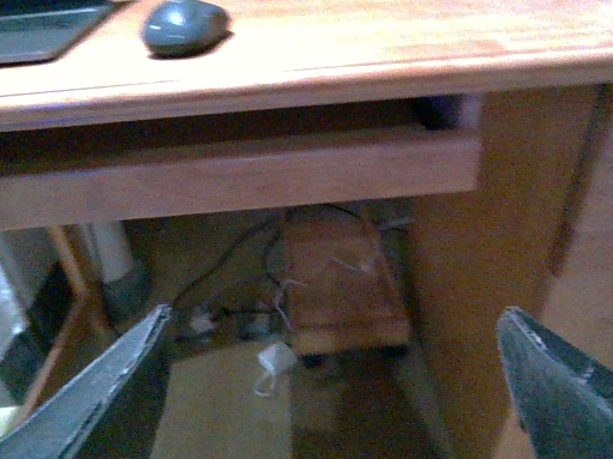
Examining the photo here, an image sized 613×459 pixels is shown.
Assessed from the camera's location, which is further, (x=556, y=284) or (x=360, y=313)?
(x=360, y=313)

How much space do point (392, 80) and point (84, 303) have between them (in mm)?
1026

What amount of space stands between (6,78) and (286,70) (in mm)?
225

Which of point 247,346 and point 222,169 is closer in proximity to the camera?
point 222,169

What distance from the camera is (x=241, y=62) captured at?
363 mm

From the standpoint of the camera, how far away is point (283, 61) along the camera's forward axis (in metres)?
0.357

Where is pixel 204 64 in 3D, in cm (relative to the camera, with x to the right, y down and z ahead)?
(-7.9, -12.9, 36.6)

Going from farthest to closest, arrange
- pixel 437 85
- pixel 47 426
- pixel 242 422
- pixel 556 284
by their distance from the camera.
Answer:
1. pixel 242 422
2. pixel 556 284
3. pixel 437 85
4. pixel 47 426

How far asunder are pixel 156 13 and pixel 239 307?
955 mm

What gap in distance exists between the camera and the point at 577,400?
0.258 feet

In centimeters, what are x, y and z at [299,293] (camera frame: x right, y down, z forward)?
(-1.8, 15.1, 114.9)

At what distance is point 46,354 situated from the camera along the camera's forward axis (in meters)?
1.060

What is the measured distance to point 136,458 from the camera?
0.083 meters

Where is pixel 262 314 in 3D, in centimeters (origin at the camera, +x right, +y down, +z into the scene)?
(-11.5, 21.8, 123.2)

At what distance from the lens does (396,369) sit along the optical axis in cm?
107.4

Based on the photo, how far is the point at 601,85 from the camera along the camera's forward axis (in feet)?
1.222

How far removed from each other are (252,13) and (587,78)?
0.339 metres

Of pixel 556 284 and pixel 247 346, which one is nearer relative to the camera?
pixel 556 284

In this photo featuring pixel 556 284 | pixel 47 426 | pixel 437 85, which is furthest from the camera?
pixel 556 284

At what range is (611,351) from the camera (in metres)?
0.545

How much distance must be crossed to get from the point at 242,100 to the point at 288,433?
2.668ft

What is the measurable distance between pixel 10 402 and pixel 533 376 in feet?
3.890

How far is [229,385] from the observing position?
1.071m
